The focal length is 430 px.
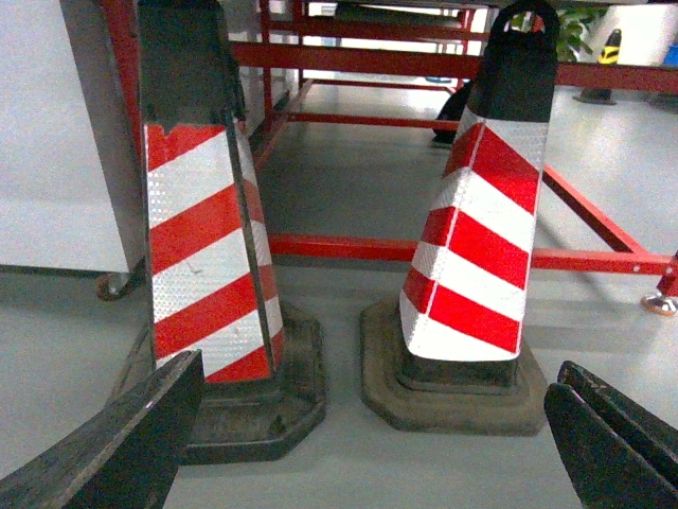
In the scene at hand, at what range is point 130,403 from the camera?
80mm

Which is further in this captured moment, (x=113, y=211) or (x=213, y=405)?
(x=113, y=211)

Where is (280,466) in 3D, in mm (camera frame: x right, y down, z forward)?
(-109, 326, 690)

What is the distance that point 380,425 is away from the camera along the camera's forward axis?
767mm

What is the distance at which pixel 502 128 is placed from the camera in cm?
61.3

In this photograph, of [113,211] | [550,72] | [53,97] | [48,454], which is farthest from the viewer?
[113,211]

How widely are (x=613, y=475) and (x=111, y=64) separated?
3.412ft

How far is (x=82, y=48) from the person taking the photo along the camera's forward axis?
30.26 inches

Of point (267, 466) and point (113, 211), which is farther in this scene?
point (113, 211)

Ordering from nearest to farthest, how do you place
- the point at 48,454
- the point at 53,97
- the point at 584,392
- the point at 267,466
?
the point at 48,454
the point at 584,392
the point at 267,466
the point at 53,97

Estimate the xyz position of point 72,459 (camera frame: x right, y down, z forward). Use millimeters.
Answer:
(-43, 30, 66)

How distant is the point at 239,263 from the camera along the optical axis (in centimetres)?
61.1

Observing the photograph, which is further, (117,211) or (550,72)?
(117,211)

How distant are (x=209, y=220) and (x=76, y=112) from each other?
45.2 cm

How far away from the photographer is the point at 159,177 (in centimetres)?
55.1

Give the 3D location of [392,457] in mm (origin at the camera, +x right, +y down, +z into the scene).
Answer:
(76, 324, 715)

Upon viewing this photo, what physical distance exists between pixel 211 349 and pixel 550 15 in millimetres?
682

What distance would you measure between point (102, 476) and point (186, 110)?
0.535 meters

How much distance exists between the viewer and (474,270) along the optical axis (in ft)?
2.317

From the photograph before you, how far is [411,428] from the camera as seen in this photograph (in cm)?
75.8

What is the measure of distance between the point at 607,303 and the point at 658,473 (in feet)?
4.096

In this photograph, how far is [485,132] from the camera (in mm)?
617

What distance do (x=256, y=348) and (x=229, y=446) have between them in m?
0.156
